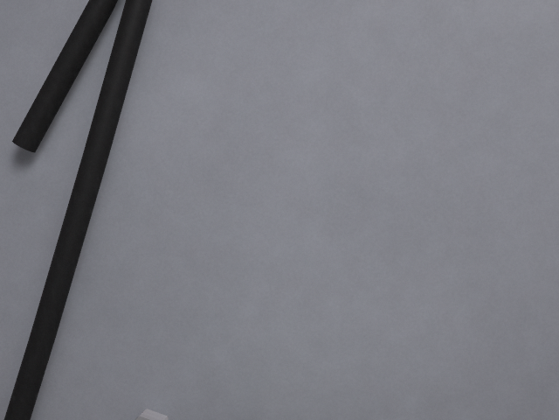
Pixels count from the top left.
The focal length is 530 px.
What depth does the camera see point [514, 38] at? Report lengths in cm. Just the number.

12.2

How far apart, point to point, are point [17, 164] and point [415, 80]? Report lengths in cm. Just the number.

10.2

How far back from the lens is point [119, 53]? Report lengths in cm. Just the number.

12.7

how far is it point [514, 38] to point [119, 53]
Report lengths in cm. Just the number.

9.3

